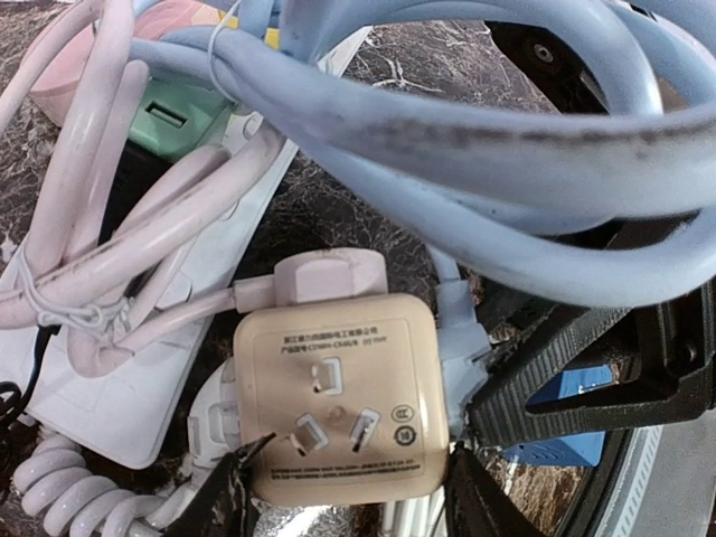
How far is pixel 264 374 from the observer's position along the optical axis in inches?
3.85

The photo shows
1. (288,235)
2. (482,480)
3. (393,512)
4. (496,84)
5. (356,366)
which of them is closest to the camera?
(482,480)

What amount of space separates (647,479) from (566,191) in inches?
17.04

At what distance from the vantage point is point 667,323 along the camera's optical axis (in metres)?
0.080

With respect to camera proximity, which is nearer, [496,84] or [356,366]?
[356,366]

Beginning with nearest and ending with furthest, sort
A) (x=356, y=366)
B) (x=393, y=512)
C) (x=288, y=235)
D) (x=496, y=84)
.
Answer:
(x=356, y=366), (x=393, y=512), (x=288, y=235), (x=496, y=84)

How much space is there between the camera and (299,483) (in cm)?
8.8

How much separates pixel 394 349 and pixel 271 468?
45 millimetres

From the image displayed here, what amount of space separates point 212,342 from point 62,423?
0.232 feet

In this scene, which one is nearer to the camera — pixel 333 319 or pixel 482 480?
pixel 482 480

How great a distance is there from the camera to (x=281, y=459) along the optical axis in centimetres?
9.0

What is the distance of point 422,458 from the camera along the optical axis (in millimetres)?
88

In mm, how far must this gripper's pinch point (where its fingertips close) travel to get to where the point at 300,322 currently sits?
44

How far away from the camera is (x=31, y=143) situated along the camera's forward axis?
0.446ft

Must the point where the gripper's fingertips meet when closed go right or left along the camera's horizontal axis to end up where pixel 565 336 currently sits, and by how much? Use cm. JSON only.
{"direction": "right", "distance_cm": 5.1}

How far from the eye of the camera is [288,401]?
9.5 centimetres

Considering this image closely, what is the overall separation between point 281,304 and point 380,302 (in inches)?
1.17

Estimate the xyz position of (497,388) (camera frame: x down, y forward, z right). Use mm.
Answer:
(30, 89, 37)

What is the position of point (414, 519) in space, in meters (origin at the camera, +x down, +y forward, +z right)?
(0.107, 0.140, 0.028)

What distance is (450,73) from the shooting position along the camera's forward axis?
31.9 cm

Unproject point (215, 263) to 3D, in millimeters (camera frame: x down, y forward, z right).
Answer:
(-2, 138, -50)

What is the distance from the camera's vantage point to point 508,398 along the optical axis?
0.290 ft

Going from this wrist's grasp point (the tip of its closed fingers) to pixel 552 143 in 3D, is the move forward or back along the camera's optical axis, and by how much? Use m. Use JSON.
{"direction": "back", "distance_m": 0.056}

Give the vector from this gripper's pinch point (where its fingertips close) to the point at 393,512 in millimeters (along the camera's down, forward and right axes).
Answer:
(52, 52, 17)

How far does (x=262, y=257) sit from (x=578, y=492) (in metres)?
0.282

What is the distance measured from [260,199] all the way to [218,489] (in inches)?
4.55
